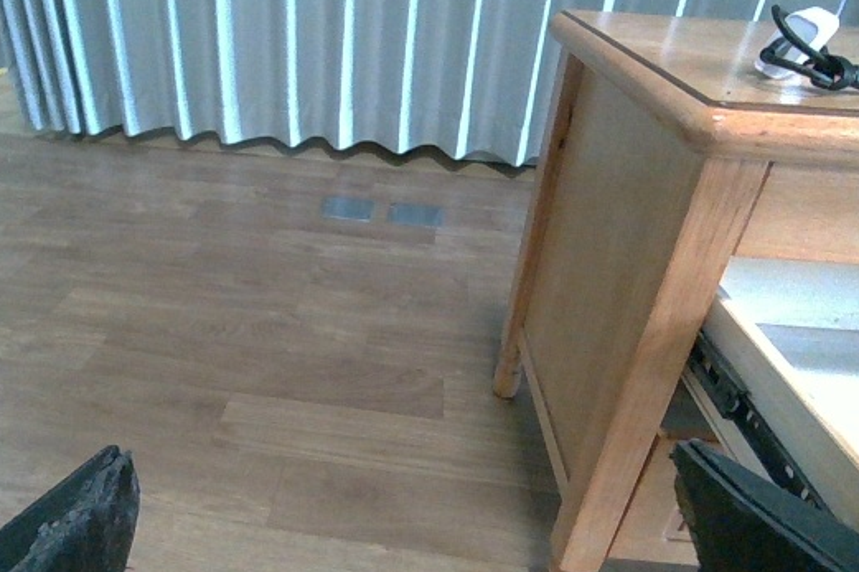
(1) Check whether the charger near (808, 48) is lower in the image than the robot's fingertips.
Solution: No.
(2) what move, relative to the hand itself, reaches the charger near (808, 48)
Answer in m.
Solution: Head 0.274 meters to the right, 0.024 meters up and 0.344 meters forward.
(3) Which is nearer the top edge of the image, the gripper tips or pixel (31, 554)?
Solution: The gripper tips are nearer the top of the image than pixel (31, 554).
